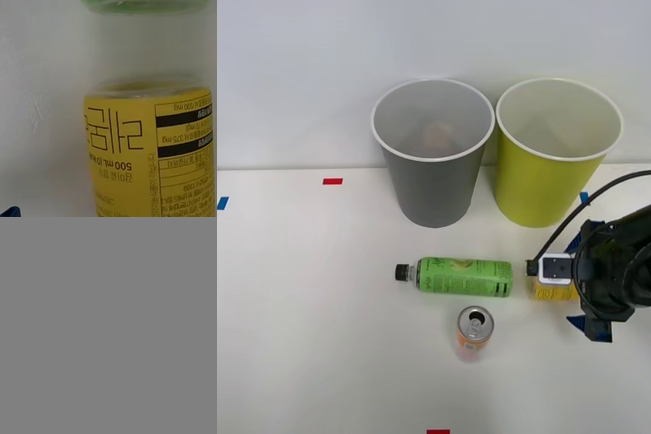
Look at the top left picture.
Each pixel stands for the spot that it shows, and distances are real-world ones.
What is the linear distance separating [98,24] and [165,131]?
8.1 centimetres

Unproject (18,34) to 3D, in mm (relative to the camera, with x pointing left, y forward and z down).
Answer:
(47, 175, -39)

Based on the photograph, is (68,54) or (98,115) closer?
(98,115)

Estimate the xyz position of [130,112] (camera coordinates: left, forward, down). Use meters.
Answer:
(-0.009, 0.132, 0.002)

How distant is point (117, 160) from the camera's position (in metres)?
0.139

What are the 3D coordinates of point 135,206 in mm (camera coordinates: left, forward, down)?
(-12, 140, 43)

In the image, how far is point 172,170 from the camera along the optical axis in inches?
5.32

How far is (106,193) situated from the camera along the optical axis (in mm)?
148

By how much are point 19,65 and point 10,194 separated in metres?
0.074

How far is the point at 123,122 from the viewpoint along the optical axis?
133 millimetres

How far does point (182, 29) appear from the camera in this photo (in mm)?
192

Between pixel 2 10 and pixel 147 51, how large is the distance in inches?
3.19

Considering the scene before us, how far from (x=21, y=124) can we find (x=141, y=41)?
3.28 inches

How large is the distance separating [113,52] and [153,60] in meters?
0.025

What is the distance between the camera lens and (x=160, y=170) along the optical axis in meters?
0.134

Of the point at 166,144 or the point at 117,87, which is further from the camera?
the point at 117,87

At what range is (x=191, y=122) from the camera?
0.440ft

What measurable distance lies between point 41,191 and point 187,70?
0.115 m

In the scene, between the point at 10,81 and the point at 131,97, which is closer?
the point at 131,97

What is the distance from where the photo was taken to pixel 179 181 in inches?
5.37

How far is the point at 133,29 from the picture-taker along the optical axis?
187 millimetres
